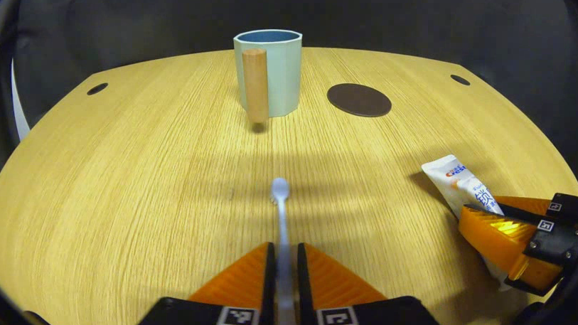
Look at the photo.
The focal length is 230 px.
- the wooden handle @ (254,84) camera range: 0.19 m
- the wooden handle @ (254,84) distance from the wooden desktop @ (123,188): 0.18 m
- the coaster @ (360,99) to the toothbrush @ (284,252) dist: 0.24 m
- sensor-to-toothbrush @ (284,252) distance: 0.15 m
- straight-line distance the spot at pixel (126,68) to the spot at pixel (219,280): 0.57 m
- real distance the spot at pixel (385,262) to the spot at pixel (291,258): 0.07 m
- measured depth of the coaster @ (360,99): 0.29 m
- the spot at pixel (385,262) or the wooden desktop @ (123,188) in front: the spot at pixel (385,262)
